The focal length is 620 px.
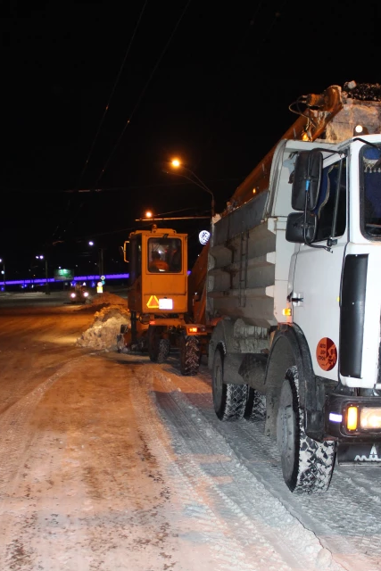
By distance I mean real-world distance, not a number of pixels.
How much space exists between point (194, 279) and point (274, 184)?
8853 millimetres

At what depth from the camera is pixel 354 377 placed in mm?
4629

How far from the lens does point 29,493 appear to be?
226 inches

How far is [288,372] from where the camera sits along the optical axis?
5.98 metres

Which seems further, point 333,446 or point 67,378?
point 67,378

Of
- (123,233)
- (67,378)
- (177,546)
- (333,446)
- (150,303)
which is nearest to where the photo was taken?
(177,546)

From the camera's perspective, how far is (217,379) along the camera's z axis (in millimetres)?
9658

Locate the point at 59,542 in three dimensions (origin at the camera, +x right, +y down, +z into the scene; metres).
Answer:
(-0.99, 1.94, 4.58)

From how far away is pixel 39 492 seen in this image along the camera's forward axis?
575 cm

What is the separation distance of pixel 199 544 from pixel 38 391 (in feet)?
25.1

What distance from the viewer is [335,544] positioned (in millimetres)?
4571

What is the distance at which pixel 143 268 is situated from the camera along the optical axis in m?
16.3

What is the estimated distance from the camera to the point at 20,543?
15.0ft

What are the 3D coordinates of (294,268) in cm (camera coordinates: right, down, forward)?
(105, -17, 637)

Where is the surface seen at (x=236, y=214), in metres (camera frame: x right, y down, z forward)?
(0.65, -1.00, 8.98)

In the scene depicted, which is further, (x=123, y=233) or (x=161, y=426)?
(x=123, y=233)

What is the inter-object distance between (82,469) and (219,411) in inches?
128

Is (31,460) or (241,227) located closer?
(31,460)

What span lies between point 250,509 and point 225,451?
2099mm

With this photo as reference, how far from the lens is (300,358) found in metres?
5.58

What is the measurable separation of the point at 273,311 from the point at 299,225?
1375 mm

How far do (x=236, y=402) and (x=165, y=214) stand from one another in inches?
1350

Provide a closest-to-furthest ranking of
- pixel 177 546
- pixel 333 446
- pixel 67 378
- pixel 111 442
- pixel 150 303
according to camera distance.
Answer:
pixel 177 546
pixel 333 446
pixel 111 442
pixel 67 378
pixel 150 303
